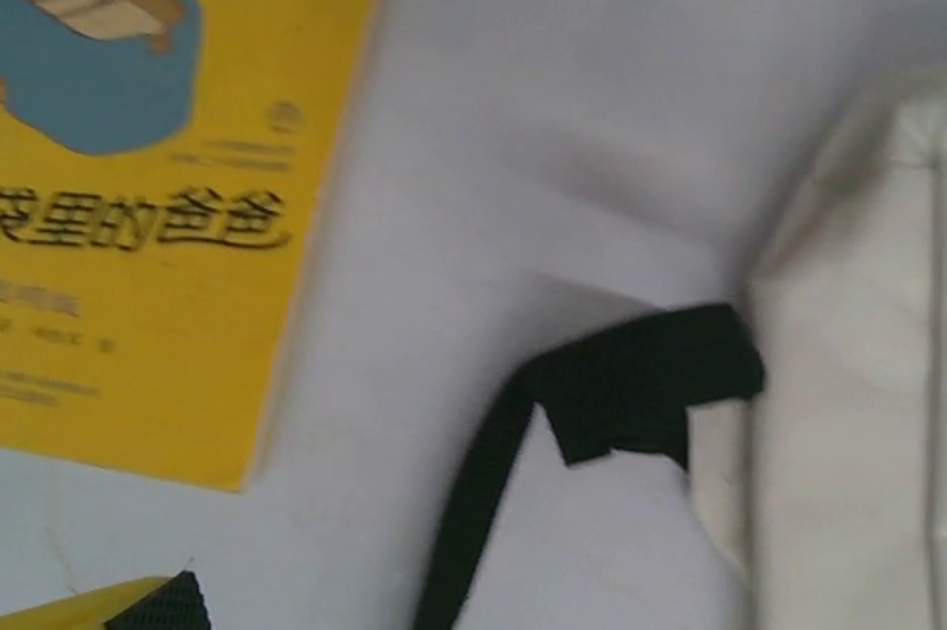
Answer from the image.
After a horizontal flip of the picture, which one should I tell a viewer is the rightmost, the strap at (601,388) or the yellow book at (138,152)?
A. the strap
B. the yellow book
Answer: B.
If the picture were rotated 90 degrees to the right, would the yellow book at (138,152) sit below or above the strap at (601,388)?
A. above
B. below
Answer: A.
